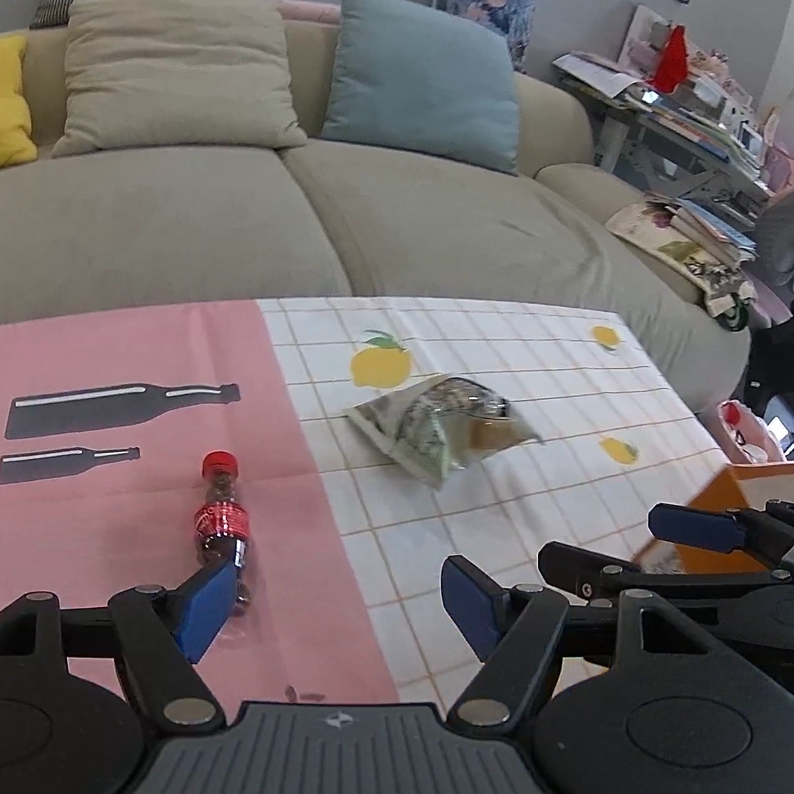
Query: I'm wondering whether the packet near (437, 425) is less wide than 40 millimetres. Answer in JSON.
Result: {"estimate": false}
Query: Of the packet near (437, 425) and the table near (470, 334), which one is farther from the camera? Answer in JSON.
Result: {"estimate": "table"}
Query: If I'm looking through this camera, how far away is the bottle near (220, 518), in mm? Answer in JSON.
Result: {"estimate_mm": 260}
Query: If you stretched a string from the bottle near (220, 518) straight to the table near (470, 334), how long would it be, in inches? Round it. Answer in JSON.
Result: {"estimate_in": 13}
